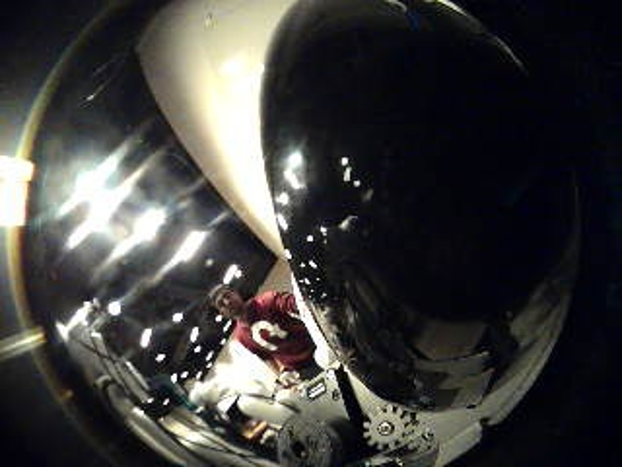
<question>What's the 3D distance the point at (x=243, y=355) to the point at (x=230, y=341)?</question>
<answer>0.81 metres</answer>
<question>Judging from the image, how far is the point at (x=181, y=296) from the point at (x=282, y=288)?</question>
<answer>3.34 metres</answer>
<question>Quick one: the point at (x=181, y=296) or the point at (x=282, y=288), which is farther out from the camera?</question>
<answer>the point at (x=282, y=288)</answer>
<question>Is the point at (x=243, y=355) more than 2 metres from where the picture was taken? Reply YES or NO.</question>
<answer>YES</answer>
